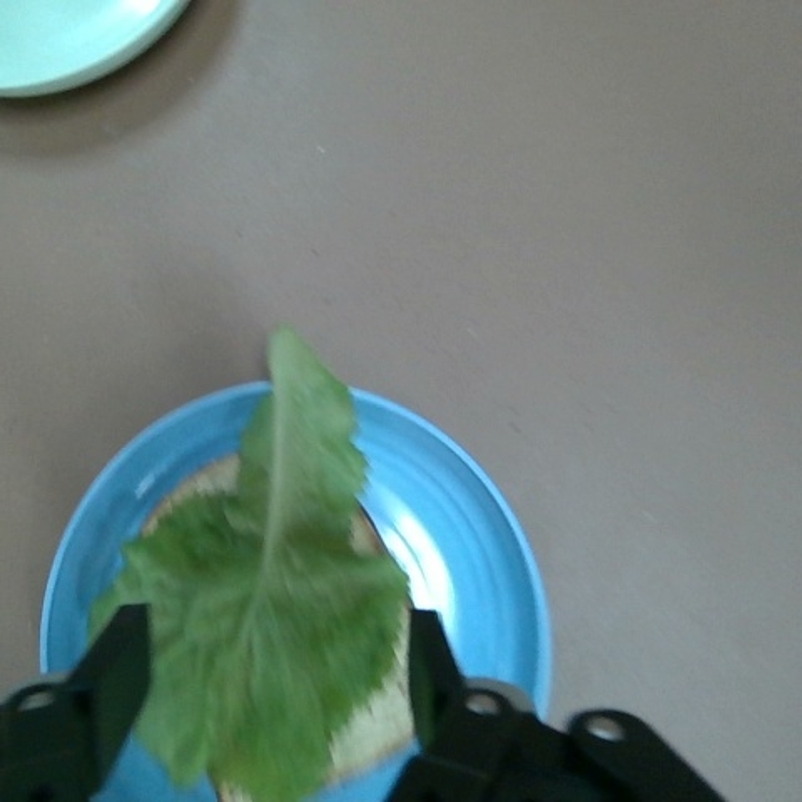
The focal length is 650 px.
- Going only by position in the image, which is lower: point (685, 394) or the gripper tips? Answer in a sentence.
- The gripper tips are lower in the image.
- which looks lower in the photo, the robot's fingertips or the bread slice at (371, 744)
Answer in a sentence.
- In the photo, the bread slice at (371, 744) appears lower than the robot's fingertips.
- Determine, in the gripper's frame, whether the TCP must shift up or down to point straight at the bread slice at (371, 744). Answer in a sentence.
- To aim directly at the bread slice at (371, 744), the end effector must shift, in its own frame, down.
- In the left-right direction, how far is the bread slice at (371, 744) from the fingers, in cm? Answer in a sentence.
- Compared with the fingertips, the bread slice at (371, 744) sits off to the side by 3.0 cm right.
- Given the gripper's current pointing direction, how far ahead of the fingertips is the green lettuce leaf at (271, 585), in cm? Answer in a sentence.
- Ignoring sideways offset, the green lettuce leaf at (271, 585) is ahead of the fingertips along the gripper's axis by 7.7 cm.
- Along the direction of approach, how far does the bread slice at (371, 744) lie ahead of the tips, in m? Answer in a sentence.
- Only counting the approach direction, the bread slice at (371, 744) is forward of the fingertip plane by 0.077 m.
